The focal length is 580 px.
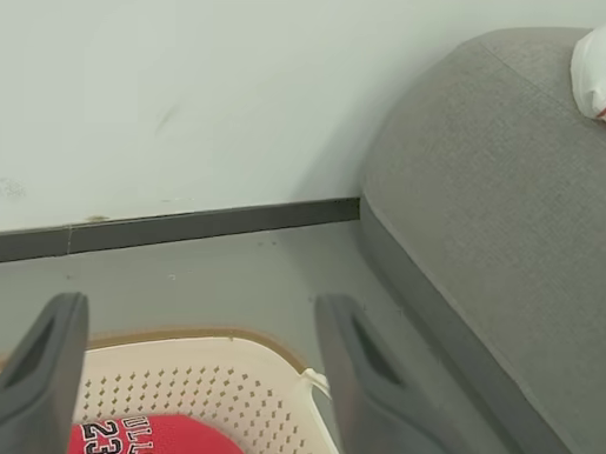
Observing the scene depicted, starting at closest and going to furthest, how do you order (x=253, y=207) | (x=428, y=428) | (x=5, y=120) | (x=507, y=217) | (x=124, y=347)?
(x=428, y=428) < (x=124, y=347) < (x=5, y=120) < (x=507, y=217) < (x=253, y=207)

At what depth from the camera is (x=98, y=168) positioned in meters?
0.606

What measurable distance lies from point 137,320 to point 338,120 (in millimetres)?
338

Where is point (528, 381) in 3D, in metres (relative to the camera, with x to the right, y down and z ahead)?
(0.208, 0.145, 0.580)

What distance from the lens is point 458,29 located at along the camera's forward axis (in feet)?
2.312

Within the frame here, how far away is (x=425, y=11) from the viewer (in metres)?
0.663

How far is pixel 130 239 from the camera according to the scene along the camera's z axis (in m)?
0.697

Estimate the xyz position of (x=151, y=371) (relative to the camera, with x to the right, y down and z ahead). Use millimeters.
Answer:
(-122, 118, 461)

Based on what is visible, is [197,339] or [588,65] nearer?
[197,339]

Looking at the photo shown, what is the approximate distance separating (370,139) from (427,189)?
15.5cm

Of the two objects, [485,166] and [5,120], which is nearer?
[5,120]

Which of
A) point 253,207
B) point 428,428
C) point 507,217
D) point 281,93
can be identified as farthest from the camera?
point 253,207

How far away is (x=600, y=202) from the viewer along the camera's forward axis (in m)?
0.515

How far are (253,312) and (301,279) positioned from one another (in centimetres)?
9.6

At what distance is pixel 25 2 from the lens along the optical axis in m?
0.448

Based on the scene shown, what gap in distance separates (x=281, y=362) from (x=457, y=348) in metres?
0.282

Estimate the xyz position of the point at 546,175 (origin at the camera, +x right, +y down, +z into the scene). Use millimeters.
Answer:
(210, -44, 546)

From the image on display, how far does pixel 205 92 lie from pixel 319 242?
11.88 inches

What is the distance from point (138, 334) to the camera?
43.1 cm

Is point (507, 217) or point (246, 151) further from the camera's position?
point (246, 151)

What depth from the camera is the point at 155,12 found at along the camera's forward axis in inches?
20.17

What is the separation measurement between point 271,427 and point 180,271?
0.875 ft

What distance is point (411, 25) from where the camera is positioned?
669mm
